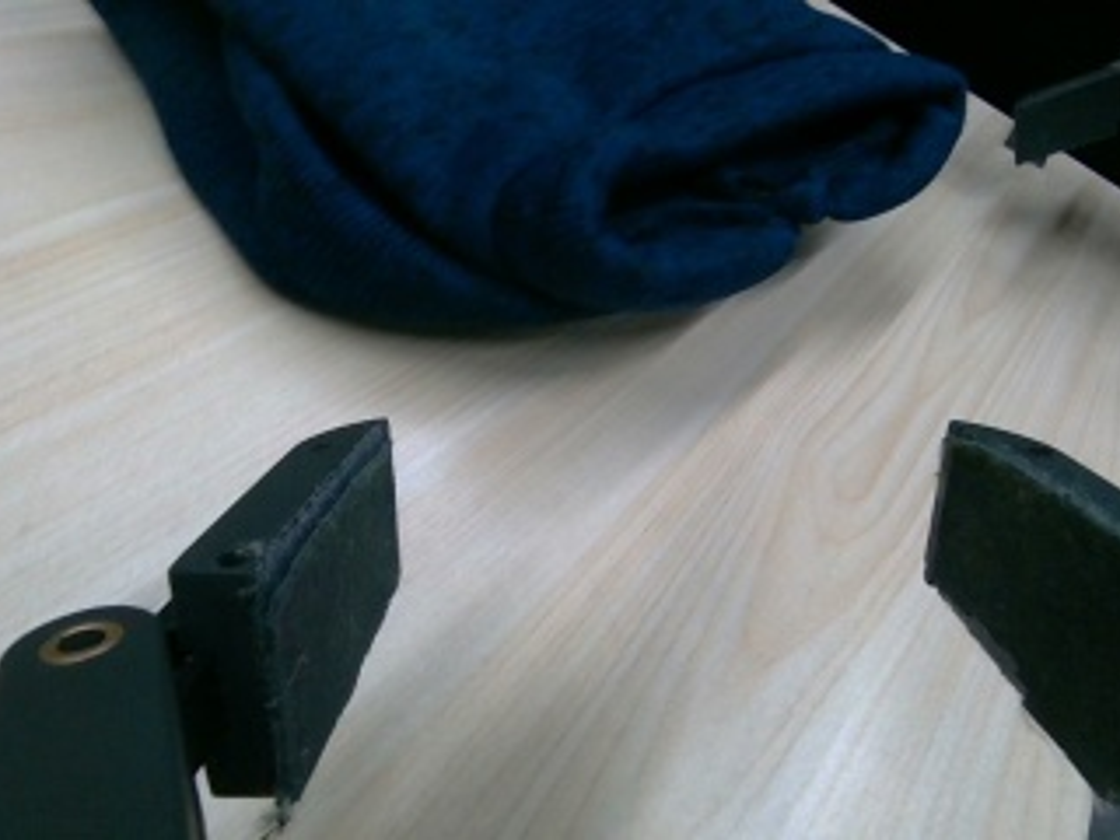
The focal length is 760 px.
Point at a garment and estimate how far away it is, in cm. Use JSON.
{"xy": [554, 141], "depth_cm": 15.8}
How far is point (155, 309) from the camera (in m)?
0.148
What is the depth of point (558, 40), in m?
0.185
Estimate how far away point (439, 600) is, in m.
0.130
